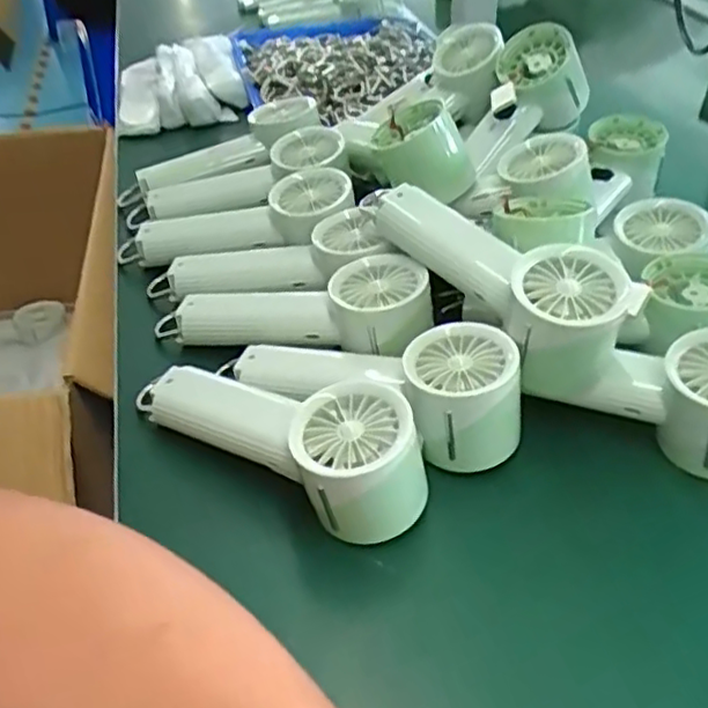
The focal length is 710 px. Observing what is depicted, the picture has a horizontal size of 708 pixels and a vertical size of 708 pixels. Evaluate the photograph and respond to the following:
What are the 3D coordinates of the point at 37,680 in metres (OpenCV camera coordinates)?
(-0.112, 0.115, 0.252)

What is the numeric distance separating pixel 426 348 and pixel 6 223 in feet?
2.481

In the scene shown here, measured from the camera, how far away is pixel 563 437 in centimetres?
41.4

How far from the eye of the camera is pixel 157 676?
238mm

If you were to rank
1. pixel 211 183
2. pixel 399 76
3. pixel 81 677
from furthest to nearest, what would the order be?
pixel 399 76
pixel 211 183
pixel 81 677

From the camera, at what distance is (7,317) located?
0.972 m

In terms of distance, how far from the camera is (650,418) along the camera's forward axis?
40.8 cm

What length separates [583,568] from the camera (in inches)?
15.52

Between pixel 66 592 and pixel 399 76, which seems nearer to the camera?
pixel 66 592

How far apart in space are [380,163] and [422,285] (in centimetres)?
15.5

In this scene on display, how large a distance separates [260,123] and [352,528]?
0.414 m

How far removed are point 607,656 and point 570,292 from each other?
7.70 inches

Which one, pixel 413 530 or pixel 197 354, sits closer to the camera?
pixel 413 530

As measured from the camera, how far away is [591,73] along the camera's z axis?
2196 millimetres

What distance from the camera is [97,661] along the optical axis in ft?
0.805

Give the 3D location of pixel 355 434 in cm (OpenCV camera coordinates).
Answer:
(0.1, 4.0, 35.7)

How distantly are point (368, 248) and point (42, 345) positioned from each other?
0.646m

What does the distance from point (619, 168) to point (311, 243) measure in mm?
274

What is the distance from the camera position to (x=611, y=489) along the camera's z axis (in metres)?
0.405

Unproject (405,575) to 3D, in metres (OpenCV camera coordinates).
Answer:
(0.027, 0.117, 0.378)

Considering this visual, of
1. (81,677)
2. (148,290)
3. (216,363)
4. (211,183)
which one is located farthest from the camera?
(211,183)

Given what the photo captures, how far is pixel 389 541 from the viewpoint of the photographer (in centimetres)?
37.5

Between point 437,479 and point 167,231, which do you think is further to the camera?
point 167,231
